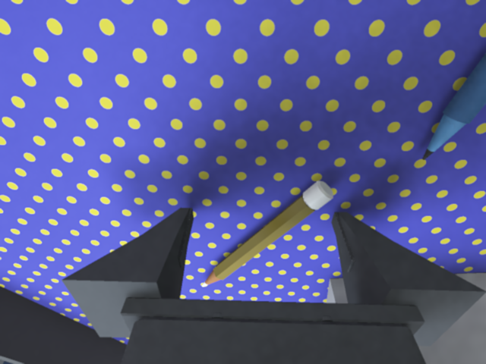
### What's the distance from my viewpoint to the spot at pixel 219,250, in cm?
16.1

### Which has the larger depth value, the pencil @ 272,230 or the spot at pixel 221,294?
spot at pixel 221,294

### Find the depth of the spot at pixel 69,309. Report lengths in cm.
21.4

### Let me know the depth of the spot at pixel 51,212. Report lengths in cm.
14.5

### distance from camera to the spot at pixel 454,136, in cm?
10.9

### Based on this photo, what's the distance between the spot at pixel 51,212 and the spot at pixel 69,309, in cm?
11.4

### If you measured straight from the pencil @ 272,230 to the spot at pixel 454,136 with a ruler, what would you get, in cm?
8.6

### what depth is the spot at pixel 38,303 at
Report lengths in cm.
21.0

